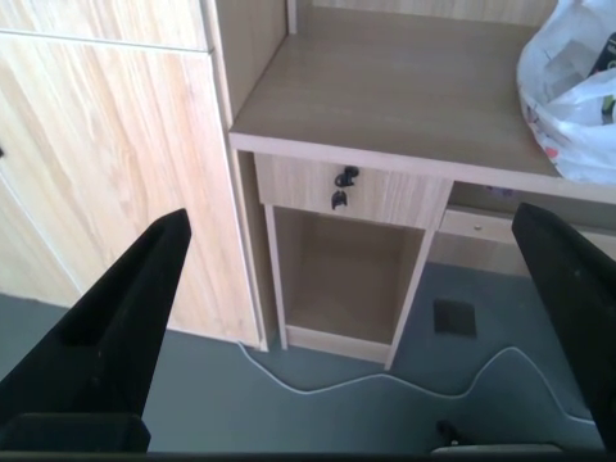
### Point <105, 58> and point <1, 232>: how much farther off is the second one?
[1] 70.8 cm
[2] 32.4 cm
2

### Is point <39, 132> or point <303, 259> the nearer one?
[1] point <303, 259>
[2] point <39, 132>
2

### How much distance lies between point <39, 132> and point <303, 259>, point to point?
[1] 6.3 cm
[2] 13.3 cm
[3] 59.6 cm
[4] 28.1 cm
3

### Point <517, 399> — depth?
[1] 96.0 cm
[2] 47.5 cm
1

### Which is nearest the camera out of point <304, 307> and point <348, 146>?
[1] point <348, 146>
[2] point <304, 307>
1

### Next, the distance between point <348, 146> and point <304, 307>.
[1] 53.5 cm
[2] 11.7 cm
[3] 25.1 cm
1

